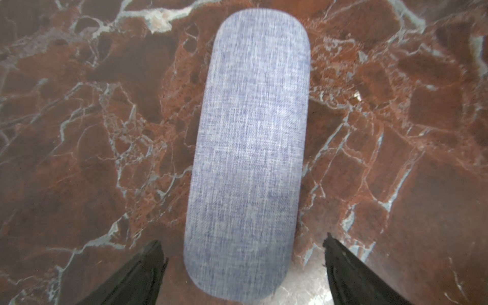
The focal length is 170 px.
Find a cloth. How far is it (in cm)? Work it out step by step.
Position in the image: (246, 175)
Endpoints: (196, 148), (302, 161)
Size in pixels = √((302 − 196)² + (161 − 148)²) = 107 px
Physical size ≈ 5.9 cm
Depth = focal length × physical size ÷ size in pixels = 170 × 5.9 ÷ 107 = 9.4 cm
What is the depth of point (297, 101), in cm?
9.5
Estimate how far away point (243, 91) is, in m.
0.093
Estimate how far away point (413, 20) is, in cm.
12.9
